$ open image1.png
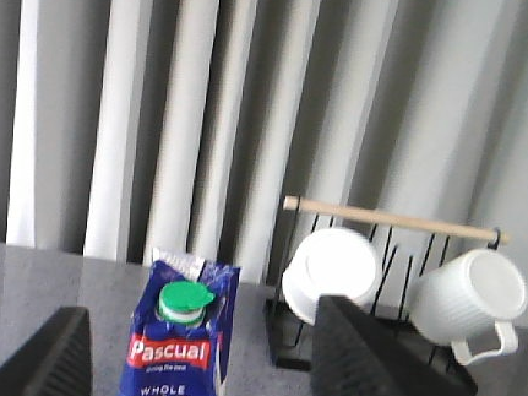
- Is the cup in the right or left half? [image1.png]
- Right
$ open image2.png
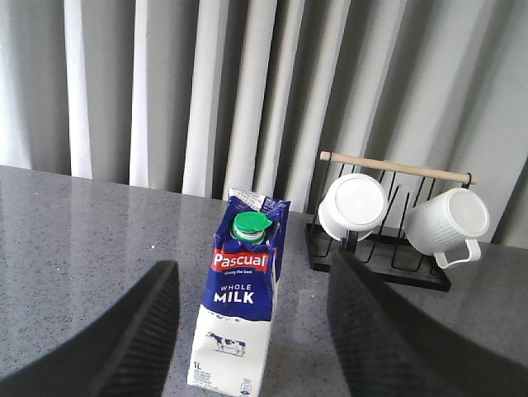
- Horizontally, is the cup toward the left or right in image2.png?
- Right
